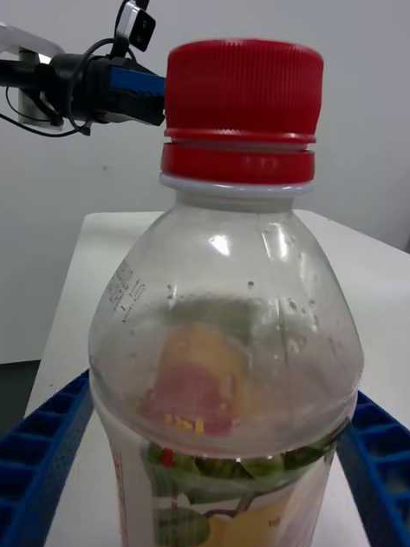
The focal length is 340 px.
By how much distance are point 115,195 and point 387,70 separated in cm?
118.3

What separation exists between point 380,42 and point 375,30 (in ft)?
0.154

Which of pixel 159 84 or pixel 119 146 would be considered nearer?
pixel 159 84

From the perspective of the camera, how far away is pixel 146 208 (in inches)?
52.86

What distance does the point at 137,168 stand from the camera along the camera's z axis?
4.156ft

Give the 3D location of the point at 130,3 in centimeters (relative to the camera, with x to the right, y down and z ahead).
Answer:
(-9.6, -34.8, 43.8)

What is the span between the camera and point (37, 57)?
1.587 ft

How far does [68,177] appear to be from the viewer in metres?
1.219

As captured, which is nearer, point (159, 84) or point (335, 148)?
point (159, 84)

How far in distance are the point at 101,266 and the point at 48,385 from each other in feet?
0.858

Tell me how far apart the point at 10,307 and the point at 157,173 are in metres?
0.818

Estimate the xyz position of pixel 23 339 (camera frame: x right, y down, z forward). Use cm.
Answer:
(-79.4, 29.0, 147.1)

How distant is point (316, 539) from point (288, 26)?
4.749 feet

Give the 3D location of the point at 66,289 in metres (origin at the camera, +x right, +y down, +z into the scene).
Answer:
(-0.176, 0.020, 0.429)

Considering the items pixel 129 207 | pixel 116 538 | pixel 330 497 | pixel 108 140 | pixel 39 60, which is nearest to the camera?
pixel 116 538

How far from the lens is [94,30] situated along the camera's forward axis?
102.0 centimetres

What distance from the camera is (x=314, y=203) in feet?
5.020

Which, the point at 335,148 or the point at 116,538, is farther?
the point at 335,148

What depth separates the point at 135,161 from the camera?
1.252 metres

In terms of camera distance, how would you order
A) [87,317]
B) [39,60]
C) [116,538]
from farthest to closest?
[39,60] > [87,317] > [116,538]

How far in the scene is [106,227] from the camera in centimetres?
70.9

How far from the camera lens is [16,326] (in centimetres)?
143.4

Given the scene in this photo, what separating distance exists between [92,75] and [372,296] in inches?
18.70
